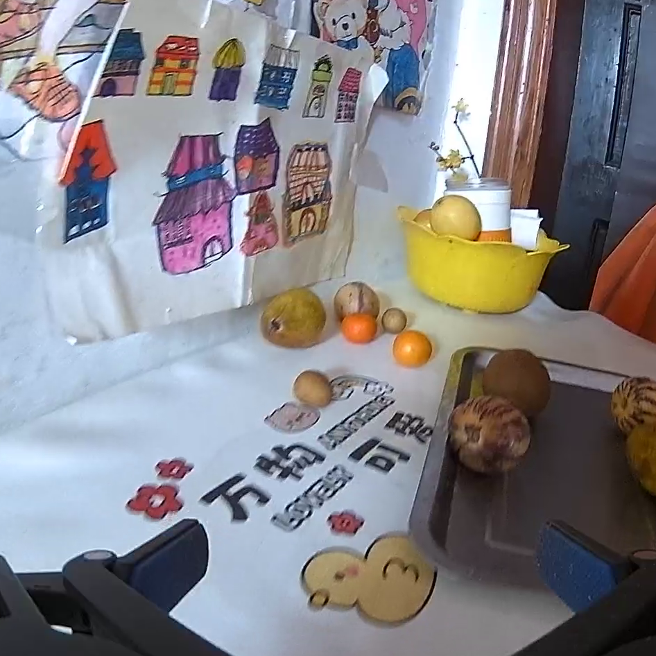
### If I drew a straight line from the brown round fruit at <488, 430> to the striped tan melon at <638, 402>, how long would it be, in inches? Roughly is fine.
6

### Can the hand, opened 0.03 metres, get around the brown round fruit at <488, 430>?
No

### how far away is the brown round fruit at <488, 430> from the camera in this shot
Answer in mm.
316

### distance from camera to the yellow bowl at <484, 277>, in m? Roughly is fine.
0.57

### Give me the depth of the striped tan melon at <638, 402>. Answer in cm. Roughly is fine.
37

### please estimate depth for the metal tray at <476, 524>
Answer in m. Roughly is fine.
0.29

